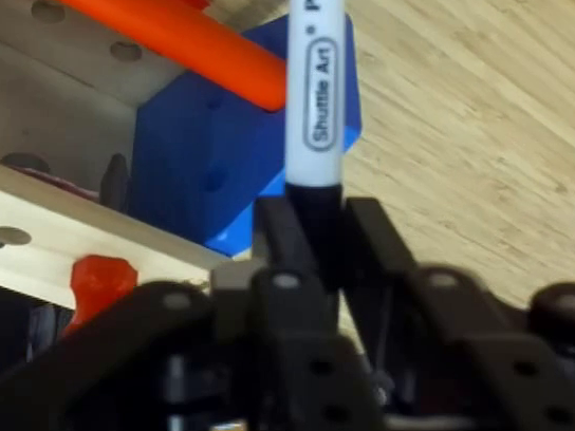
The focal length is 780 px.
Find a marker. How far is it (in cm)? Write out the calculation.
Location: (313, 142)
Opposite edges: (289, 2), (343, 3)
Size in the image = √((343 - 289)² + (3 - 2)²) = 54 px
True size ≈ 1.1 cm
Depth = focal length · true size / size in the image = 780 · 1.1 / 54 = 15.9 cm
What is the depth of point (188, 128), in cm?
33.9
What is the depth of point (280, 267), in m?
0.132
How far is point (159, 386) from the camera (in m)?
0.115
